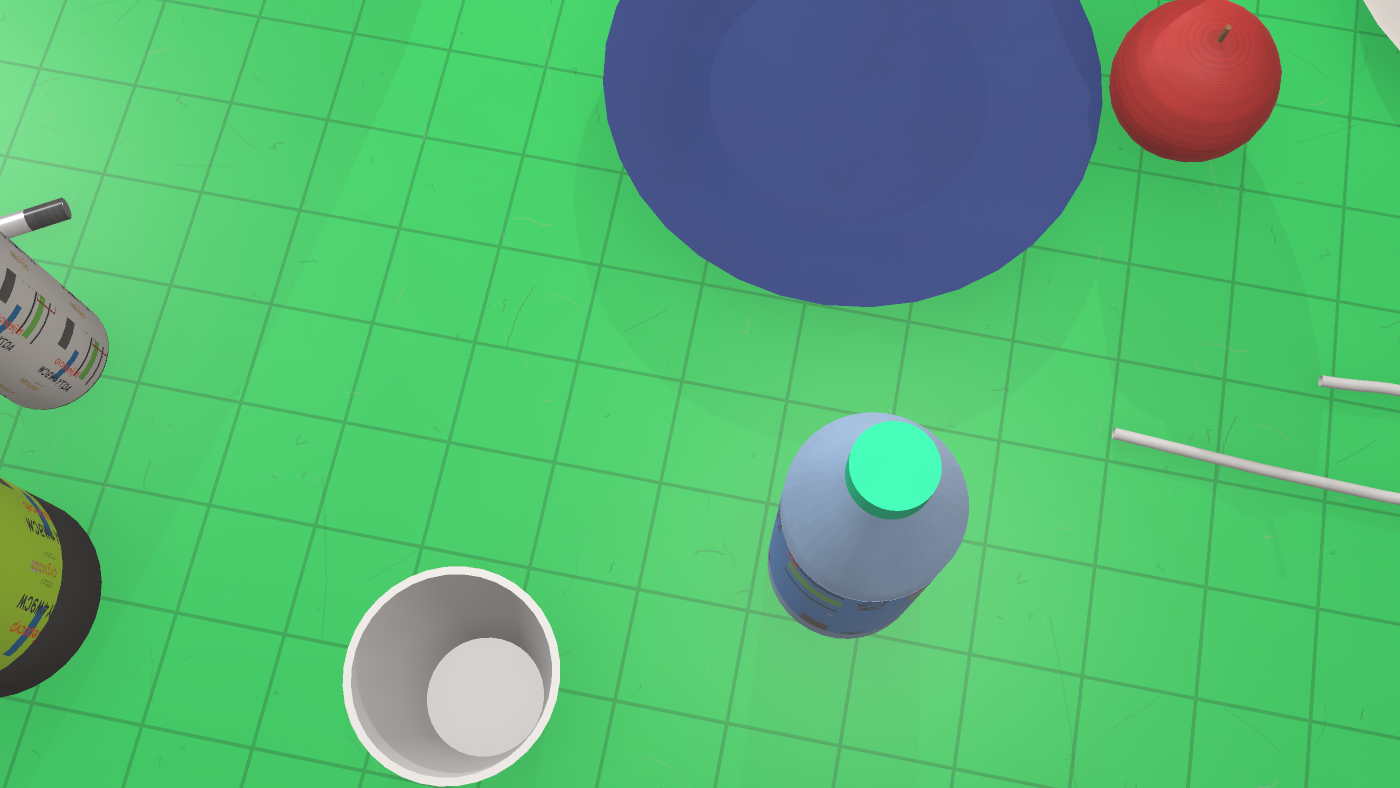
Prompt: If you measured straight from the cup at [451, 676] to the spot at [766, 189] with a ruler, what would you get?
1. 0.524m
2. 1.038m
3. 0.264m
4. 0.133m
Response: 3.

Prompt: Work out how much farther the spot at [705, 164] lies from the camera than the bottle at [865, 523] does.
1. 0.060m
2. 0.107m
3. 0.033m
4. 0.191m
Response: 4.

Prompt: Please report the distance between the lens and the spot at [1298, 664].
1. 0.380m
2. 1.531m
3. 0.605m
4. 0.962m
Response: 3.

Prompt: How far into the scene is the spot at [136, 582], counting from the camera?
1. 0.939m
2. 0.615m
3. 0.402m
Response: 2.

